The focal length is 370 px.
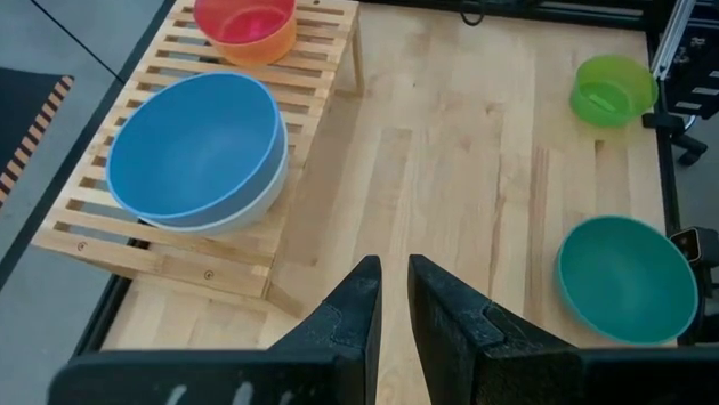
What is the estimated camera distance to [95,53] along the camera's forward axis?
200.7 centimetres

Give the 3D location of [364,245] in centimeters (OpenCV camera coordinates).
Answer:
(0.7, 6.2, 52.6)

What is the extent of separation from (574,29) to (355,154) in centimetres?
47.6

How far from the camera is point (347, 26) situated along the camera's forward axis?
1.555ft

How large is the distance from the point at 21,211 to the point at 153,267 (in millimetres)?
1799

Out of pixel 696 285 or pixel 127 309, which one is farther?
pixel 127 309

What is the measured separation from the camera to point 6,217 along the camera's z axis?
5.278 ft

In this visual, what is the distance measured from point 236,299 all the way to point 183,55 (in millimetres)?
324

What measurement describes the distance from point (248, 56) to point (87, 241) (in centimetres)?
26.2

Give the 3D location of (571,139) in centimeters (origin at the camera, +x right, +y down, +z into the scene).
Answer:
(33.3, -9.9, 57.6)

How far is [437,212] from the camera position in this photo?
1.770ft

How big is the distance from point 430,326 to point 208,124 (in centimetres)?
34.5

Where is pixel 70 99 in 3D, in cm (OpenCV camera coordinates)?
(-146.4, -52.0, 187.1)

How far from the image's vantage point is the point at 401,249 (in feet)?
1.705

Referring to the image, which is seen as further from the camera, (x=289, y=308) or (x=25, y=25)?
(x=25, y=25)

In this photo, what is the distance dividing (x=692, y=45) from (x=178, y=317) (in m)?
0.976

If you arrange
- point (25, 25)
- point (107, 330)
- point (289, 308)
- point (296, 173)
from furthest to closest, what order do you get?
1. point (25, 25)
2. point (107, 330)
3. point (289, 308)
4. point (296, 173)

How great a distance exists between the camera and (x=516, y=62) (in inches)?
25.49

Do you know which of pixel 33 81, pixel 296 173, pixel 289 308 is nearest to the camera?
pixel 296 173

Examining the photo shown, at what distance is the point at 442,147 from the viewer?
23.03 inches

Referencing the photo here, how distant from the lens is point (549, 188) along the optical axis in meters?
0.544

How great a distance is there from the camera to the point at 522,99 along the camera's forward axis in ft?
2.011

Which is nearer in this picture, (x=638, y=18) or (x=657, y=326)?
(x=657, y=326)
